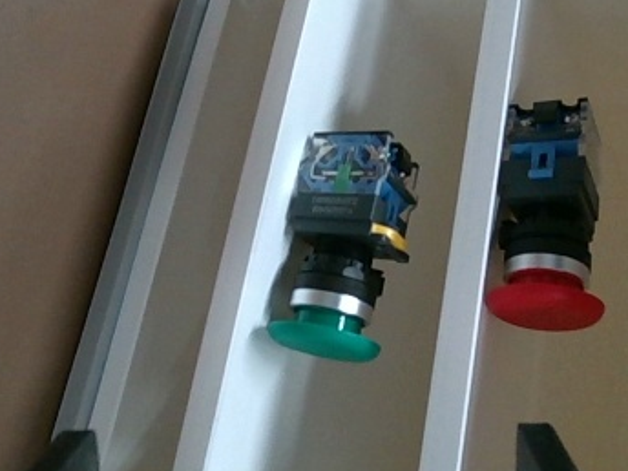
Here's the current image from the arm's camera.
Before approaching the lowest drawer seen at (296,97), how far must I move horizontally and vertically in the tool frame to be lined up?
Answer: left: 0.4 in / up: 3.2 in
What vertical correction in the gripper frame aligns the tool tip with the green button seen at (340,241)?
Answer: up: 1.3 in
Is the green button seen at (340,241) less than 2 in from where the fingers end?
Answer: no
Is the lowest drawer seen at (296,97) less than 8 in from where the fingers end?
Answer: yes
